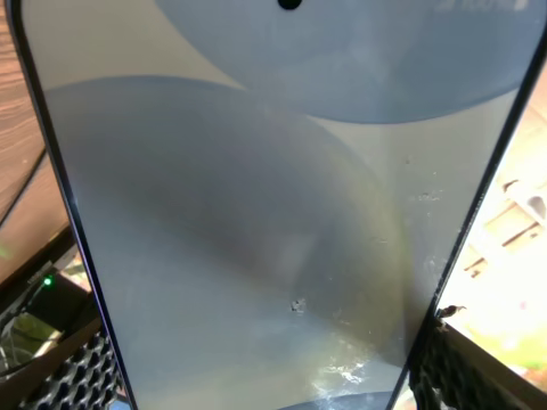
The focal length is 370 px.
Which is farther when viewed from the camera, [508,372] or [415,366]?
[415,366]

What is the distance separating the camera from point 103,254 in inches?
2.81

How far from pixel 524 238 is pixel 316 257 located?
108.5cm

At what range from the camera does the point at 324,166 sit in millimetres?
66

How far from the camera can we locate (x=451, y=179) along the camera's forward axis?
0.07 metres

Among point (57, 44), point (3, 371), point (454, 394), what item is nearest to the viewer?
point (57, 44)

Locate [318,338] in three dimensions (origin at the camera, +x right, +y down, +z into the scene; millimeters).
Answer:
(10, 31, 87)

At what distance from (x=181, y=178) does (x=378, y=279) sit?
0.04 meters

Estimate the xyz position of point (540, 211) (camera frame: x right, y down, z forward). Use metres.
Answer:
(0.638, 0.015, 0.918)

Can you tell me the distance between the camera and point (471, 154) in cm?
6.6

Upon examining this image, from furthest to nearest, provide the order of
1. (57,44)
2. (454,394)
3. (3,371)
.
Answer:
(3,371) > (454,394) > (57,44)

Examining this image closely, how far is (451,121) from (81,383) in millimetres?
86

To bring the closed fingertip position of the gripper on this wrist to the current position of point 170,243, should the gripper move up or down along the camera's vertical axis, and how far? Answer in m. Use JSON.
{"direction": "up", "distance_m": 0.026}

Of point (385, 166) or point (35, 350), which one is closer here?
point (385, 166)

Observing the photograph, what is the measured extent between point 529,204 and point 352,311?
1.02 metres

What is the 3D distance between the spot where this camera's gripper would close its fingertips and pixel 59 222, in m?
0.49

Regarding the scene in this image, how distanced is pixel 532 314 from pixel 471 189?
1.25 meters

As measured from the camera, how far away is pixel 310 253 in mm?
75

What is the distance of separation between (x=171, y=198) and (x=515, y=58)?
0.197ft

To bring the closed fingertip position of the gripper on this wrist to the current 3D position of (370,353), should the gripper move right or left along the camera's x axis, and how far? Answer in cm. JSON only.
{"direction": "right", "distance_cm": 3.0}

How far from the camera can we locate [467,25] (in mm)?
56

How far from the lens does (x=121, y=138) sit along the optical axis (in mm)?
61

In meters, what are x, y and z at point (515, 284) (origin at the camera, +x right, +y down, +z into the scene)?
(0.653, 0.215, 1.033)

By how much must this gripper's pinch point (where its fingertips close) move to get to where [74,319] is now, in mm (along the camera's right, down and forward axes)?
(-246, 112, 359)

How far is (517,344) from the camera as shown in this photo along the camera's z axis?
44.48 inches

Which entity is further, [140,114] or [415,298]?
[415,298]

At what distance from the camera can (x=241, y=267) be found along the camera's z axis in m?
0.07
